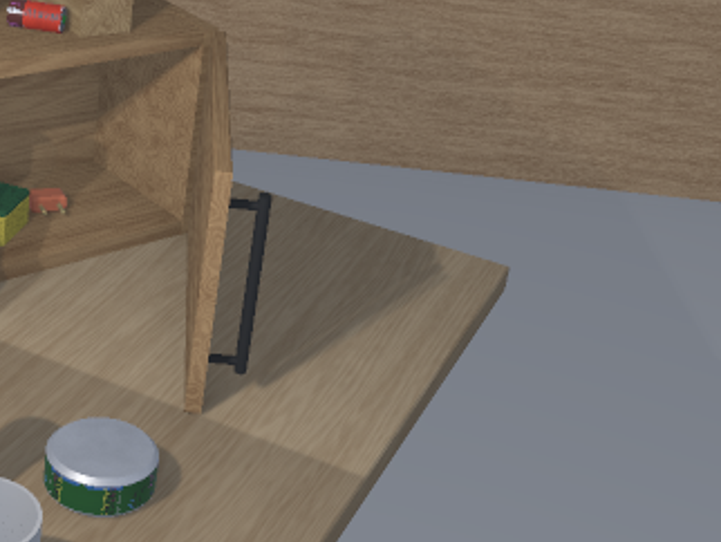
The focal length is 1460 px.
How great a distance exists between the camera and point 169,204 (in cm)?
149.6

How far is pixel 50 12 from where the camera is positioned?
1304 millimetres

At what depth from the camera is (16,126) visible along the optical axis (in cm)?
148.6

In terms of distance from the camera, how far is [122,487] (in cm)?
106.6

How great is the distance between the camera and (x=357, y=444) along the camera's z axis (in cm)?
121.7

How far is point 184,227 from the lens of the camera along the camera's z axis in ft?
4.894

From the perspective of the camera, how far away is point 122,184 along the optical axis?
1537 millimetres

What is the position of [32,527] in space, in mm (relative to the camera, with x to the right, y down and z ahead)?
(-216, 169, 959)

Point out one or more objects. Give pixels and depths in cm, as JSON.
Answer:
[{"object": "battery", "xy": [36, 16], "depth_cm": 130.3}, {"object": "can", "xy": [101, 466], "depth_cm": 107.3}]

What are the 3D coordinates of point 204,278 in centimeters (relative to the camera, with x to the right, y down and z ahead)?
(-12.3, 0.6, 115.2)

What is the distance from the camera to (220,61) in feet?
4.331
